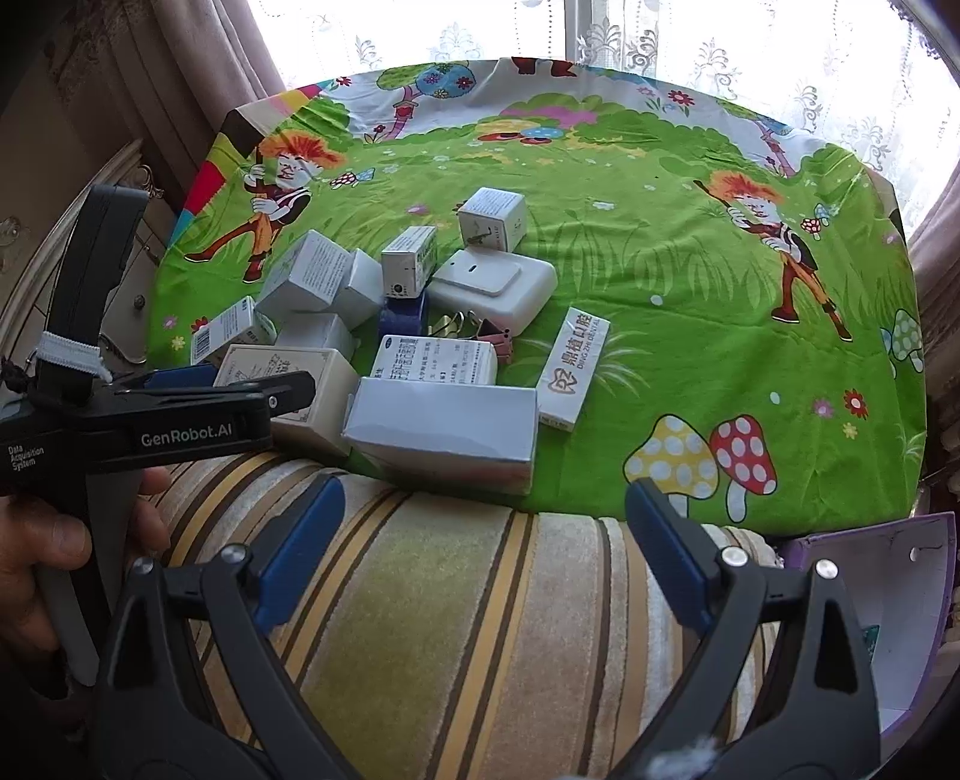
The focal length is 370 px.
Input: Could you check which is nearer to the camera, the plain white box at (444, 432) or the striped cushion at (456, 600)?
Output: the striped cushion
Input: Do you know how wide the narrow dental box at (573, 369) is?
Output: about 3.0 centimetres
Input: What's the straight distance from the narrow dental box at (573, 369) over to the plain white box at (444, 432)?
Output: about 9.8 centimetres
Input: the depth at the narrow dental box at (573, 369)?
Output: about 21.9 centimetres
